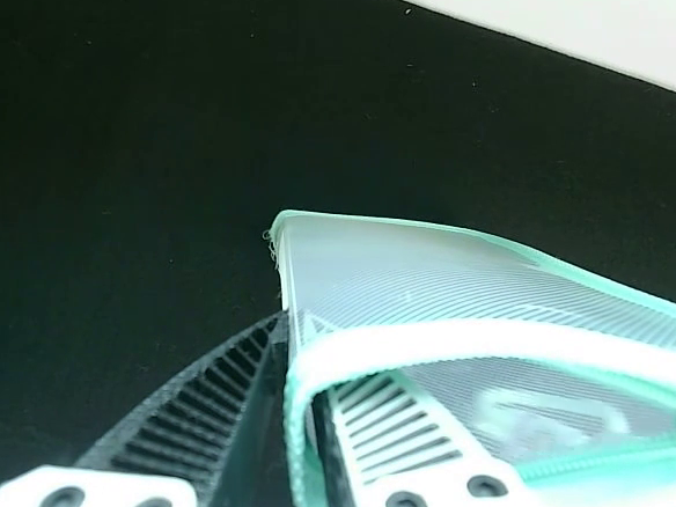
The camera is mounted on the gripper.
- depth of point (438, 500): 0.07 metres
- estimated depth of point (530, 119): 0.32 metres
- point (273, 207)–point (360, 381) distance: 0.19 metres
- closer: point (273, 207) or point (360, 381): Point (360, 381)
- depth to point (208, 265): 0.28 metres
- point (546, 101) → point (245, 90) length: 0.18 metres
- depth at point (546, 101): 0.32 metres
